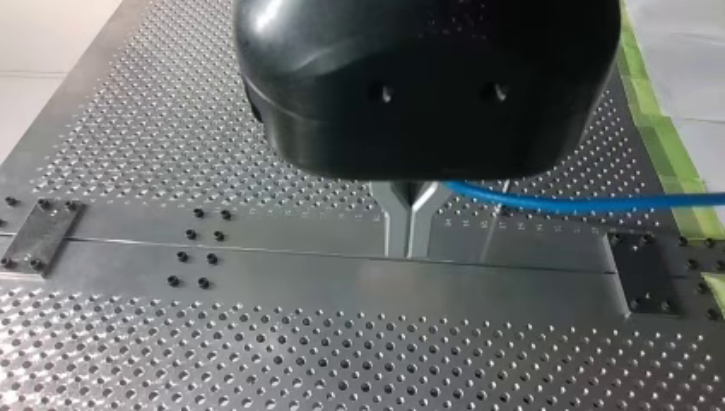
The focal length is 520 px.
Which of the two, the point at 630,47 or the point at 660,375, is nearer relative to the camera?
the point at 660,375

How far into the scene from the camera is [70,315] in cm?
49.4

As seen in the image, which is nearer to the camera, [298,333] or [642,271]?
[298,333]

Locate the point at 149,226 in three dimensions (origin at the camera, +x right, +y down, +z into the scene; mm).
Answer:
(-237, 6, 565)

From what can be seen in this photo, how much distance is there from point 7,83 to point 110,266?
0.396m

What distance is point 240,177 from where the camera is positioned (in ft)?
2.021

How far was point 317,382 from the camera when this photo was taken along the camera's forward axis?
1.505 ft

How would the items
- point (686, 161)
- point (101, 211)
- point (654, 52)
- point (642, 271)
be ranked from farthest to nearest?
1. point (654, 52)
2. point (686, 161)
3. point (101, 211)
4. point (642, 271)

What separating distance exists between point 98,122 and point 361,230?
1.260 ft

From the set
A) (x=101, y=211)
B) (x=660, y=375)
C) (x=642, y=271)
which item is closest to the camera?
(x=660, y=375)

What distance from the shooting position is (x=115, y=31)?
2.672ft

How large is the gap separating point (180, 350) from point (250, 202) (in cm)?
18.5

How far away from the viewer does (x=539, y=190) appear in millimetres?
610

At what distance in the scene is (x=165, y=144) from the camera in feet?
2.135

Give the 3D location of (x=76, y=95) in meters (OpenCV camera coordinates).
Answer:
(-0.398, -0.172, 0.711)

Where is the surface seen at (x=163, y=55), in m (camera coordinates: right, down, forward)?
(-0.304, -0.246, 0.774)

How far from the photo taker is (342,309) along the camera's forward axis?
19.82 inches

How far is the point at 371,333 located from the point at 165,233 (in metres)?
0.250

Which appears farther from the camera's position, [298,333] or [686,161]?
[686,161]

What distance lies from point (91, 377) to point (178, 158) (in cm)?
28.0

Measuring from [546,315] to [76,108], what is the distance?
2.089 feet

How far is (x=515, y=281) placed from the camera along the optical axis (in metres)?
0.528

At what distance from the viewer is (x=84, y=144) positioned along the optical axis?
0.647 m
